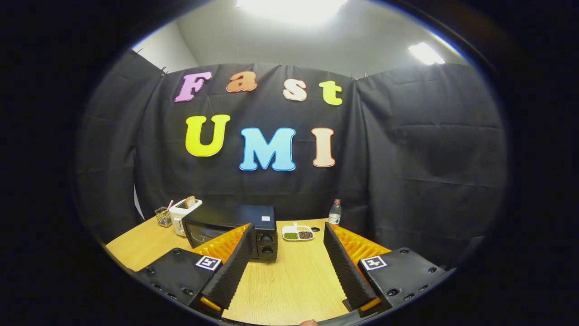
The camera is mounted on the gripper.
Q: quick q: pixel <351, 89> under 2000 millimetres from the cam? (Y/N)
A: Y.
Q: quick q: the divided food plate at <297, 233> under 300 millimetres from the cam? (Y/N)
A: N.
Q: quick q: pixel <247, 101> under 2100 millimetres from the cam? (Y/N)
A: Y.
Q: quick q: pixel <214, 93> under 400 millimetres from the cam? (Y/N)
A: N.
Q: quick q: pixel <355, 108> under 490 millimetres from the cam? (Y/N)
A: N.
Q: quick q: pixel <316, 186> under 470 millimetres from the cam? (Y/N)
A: N.
